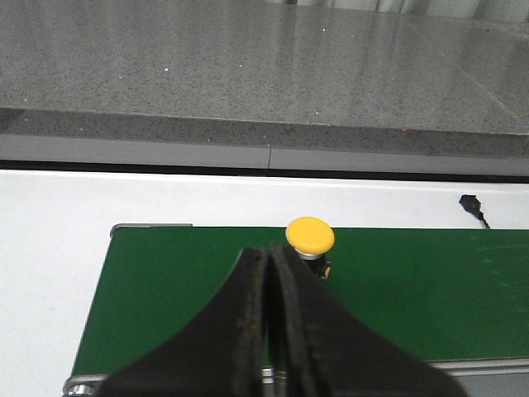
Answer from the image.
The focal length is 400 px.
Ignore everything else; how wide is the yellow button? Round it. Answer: 0.04 m
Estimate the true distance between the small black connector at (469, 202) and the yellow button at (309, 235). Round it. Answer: 0.38 m
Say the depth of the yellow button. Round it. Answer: 0.31 m
